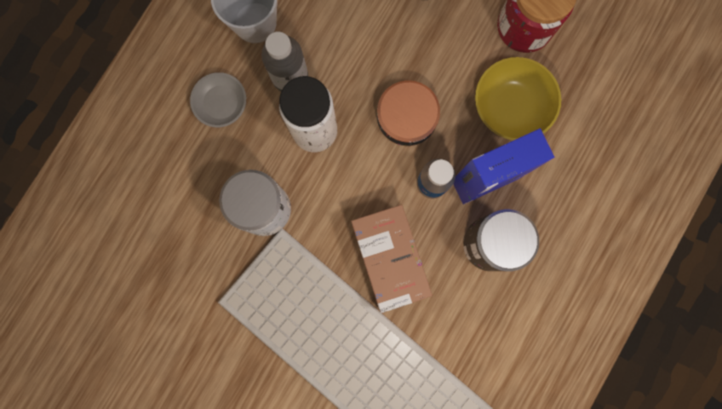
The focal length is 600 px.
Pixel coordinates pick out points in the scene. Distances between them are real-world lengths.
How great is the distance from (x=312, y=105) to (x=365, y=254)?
7.67 inches

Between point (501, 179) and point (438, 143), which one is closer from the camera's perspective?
point (501, 179)

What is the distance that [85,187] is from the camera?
835 mm

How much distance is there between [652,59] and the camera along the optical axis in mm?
852

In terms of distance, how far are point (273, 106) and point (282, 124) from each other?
30mm

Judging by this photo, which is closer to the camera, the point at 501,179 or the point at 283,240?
the point at 501,179

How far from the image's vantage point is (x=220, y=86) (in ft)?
2.776

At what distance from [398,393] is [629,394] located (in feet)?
3.830

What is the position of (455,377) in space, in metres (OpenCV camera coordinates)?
(0.125, 0.227, 0.794)

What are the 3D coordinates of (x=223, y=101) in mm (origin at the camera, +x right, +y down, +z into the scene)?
(-192, -143, 844)

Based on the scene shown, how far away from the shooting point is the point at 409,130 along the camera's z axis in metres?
0.806

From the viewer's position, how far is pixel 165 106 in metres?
0.847

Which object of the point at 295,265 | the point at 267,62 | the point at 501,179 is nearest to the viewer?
the point at 501,179

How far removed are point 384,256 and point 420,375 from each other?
17.2 cm

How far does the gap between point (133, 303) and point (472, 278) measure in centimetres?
46.2

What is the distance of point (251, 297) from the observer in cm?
80.0

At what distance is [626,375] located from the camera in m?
1.686

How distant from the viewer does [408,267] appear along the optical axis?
0.747 meters

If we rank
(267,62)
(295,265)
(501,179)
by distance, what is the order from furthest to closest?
(295,265) → (267,62) → (501,179)

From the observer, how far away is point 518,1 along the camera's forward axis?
75.2 centimetres

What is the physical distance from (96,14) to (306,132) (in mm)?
1402

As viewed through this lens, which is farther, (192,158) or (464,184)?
(192,158)

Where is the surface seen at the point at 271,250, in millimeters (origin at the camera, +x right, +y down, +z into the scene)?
(-121, 61, 810)
